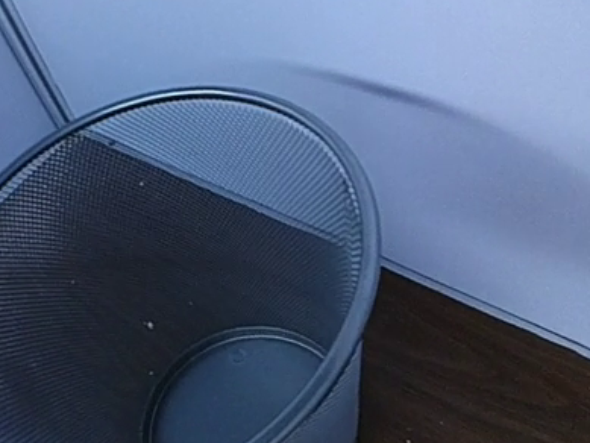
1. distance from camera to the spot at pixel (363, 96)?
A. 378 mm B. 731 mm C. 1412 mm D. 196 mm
A
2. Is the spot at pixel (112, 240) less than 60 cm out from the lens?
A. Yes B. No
A
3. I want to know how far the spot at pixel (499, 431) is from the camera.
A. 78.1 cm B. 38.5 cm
B
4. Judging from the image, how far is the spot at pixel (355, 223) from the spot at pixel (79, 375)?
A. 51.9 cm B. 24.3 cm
B
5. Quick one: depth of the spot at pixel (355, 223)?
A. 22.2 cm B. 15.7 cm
A
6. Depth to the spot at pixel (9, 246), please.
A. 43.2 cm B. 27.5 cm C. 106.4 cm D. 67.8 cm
B
